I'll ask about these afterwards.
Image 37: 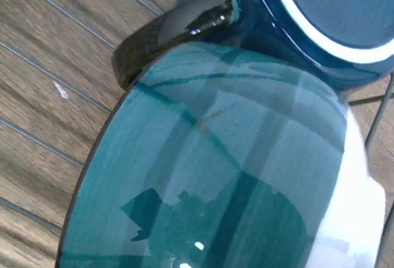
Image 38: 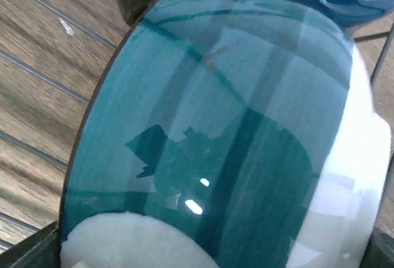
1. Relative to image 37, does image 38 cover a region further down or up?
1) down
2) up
1
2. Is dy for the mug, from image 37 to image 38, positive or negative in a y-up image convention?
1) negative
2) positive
2
